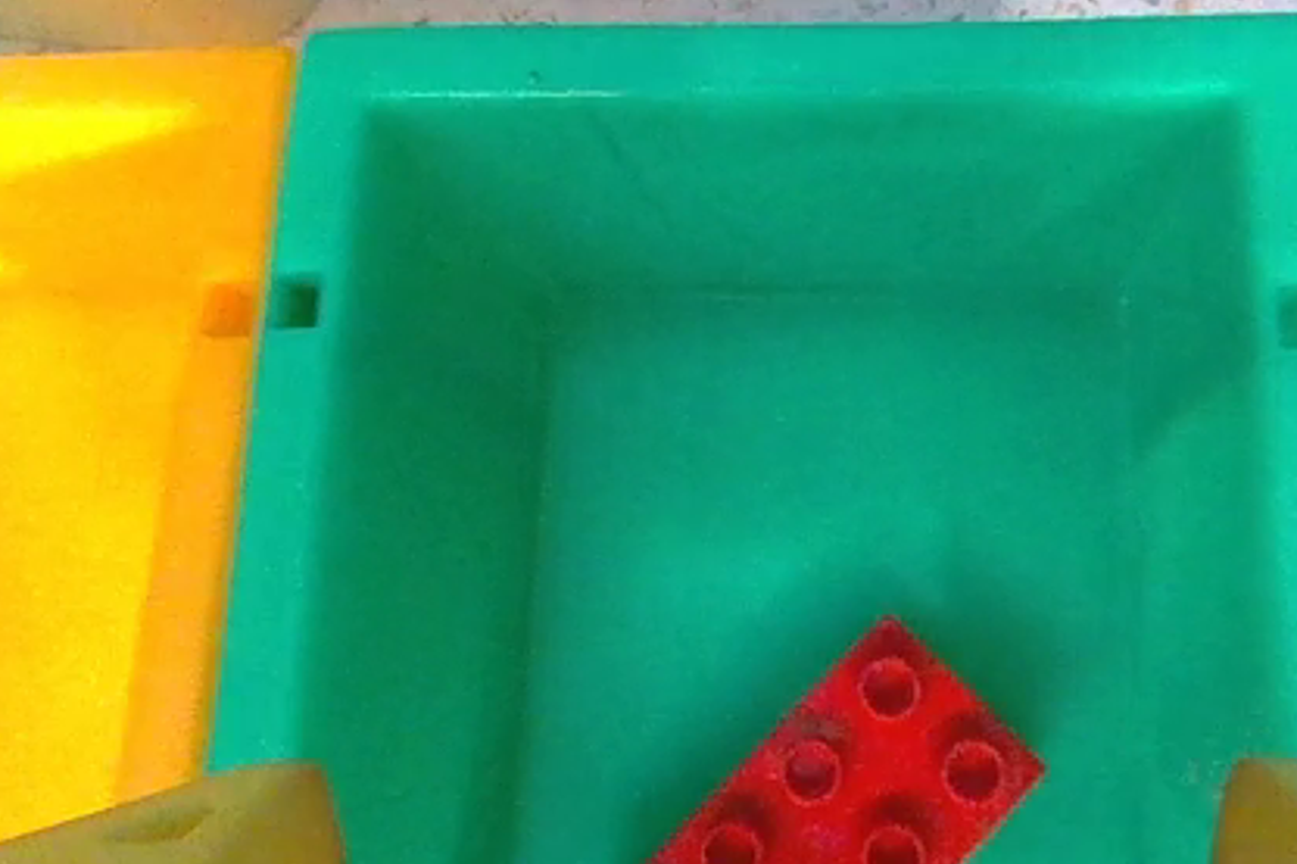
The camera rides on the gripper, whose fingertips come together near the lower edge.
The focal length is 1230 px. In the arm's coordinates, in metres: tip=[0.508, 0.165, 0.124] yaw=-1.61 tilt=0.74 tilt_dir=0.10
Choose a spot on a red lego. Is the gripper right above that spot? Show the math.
Red lego: pixel (887, 778)
Spot straight below the gripper: (848, 773)
Offset right in the picture ~ 0.006 m
Offset up in the picture ~ -0.001 m
Picture right, in the arm's axes = (cos(yaw), sin(yaw)) = (cos(-1.61), sin(-1.61)) = (-0.039, -0.999)
Picture up, in the arm's axes = (-sin(yaw), cos(yaw)) = (0.999, -0.039)
Move = offset right * picture right + offset up * picture up = 0.006 * (-0.039, -0.999) + (-0.001) * (0.999, -0.039) = (-0.001, -0.006) m
Goal = tip + move = (0.508, 0.165) + (-0.001, -0.006) = (0.507, 0.159) m
Length of the move = sqrt((-0.001)**2 + (-0.006)**2) = 0.006 m
Lined up (within 0.02 m)? 0.006 < 0.02, so yes
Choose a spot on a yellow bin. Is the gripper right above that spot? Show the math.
Yellow bin: pixel (14, 247)
Spot straight below the gripper: (848, 773)
Offset right in the picture ~ -0.135 m
Offset up in the picture ~ 0.083 m
Picture right, in the arm's axes = (cos(yaw), sin(yaw)) = (cos(-1.61), sin(-1.61)) = (-0.039, -0.999)
Picture up, in the arm's axes = (-sin(yaw), cos(yaw)) = (0.999, -0.039)
Move = offset right * picture right + offset up * picture up = -0.135 * (-0.039, -0.999) + 0.083 * (0.999, -0.039) = (0.088, 0.132) m
Goal = tip + move = (0.508, 0.165) + (0.088, 0.132) = (0.596, 0.297) m
Length of the move = sqrt(0.088**2 + 0.132**2) = 0.159 m
Lined up (within 0.02 m)? 0.159 >= 0.02, so no
